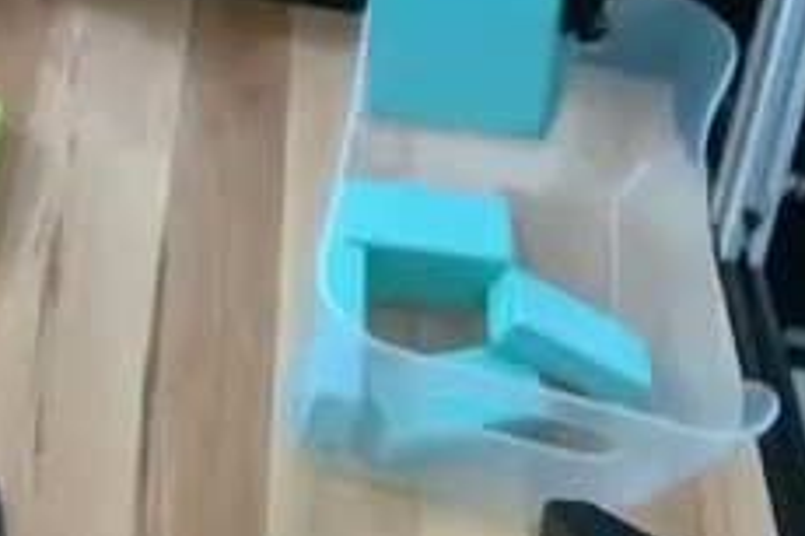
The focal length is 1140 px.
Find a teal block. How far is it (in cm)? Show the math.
Location: (551, 331)
Edge pixels: (489, 301), (652, 383)
Apparent size = √((652 − 489)² + (383 − 301)²) = 182 px
Actual size ≈ 6.4 cm
Depth = focal length × actual size / apparent size = 1140 × 6.4 / 182 = 40.1 cm
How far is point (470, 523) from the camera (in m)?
0.377
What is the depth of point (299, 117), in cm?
46.8
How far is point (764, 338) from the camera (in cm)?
45.1
